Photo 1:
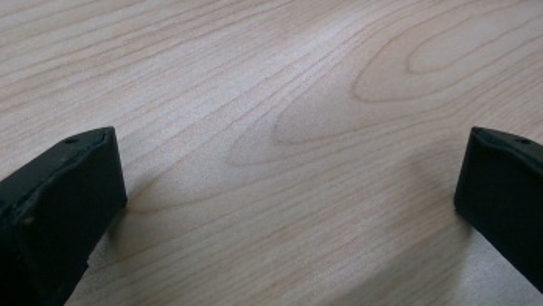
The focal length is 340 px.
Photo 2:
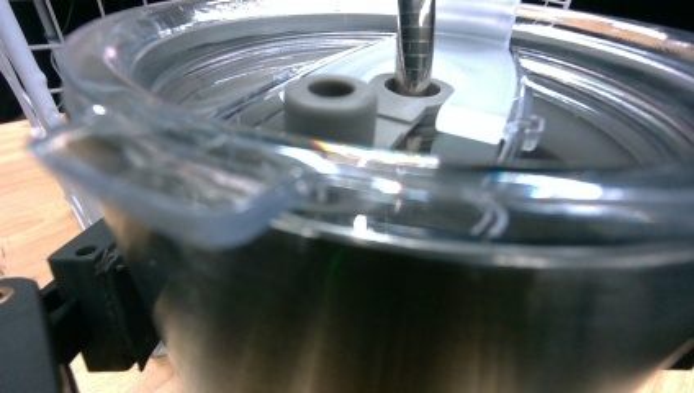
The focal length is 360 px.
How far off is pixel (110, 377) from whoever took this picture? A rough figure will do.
around 17 centimetres
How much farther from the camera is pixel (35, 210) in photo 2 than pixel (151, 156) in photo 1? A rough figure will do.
16 centimetres
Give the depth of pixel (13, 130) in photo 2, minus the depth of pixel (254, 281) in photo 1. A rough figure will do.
26 centimetres
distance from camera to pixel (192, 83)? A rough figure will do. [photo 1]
around 11 centimetres
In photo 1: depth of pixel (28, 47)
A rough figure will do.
around 12 centimetres
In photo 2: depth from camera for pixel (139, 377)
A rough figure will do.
around 17 centimetres
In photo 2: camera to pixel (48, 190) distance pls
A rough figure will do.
around 28 centimetres
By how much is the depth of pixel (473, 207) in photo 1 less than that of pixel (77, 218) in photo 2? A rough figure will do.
17 centimetres
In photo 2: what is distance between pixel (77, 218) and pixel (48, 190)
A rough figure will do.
around 5 centimetres
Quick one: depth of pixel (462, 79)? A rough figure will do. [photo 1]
around 11 centimetres
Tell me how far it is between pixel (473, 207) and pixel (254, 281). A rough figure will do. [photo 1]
around 6 centimetres
